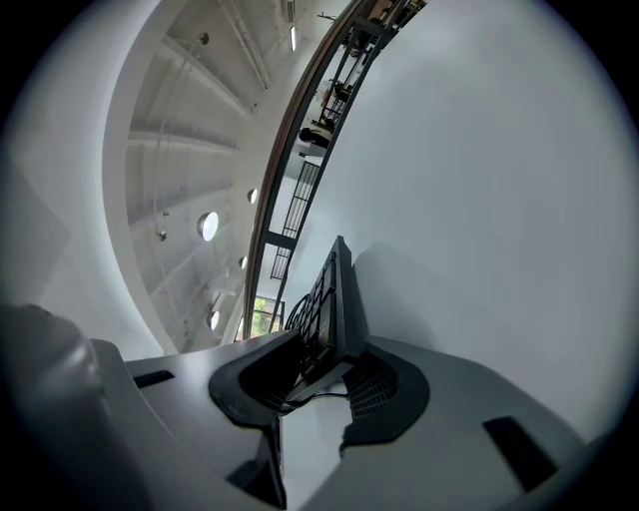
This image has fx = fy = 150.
Operator: Which is closer: pixel (260, 250), pixel (291, 118)? Use a full sentence.
Robot: From the camera's viewpoint, the closer of pixel (260, 250) and pixel (291, 118) is pixel (291, 118).
Operator: Is pixel (273, 239) at less than 1300 millimeters from the camera? (Y/N)
Robot: Y.
Operator: Guess how far pixel (256, 253) is from the lens. Use a full sentence.
Robot: The depth of pixel (256, 253) is 787 millimeters.
